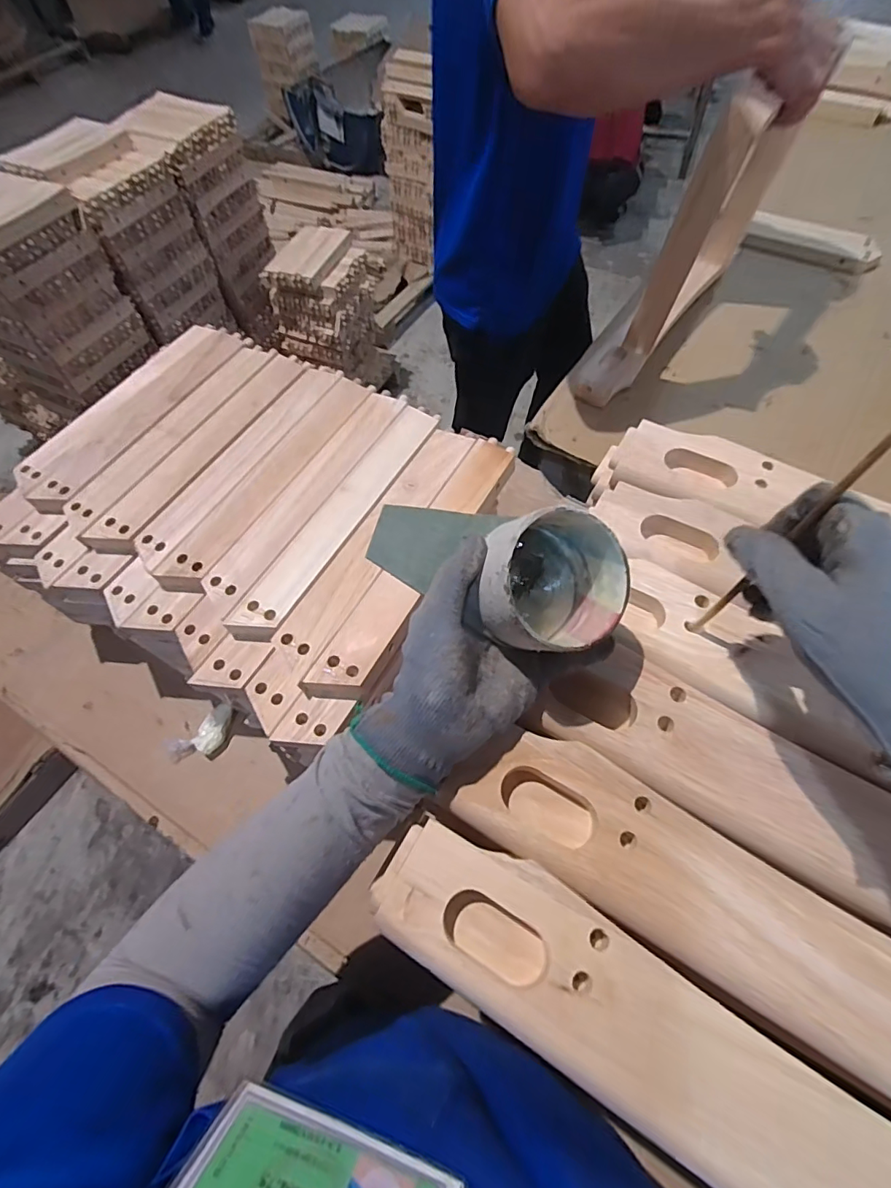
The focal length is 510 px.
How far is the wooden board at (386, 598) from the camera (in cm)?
45.1
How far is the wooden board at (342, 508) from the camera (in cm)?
47.8
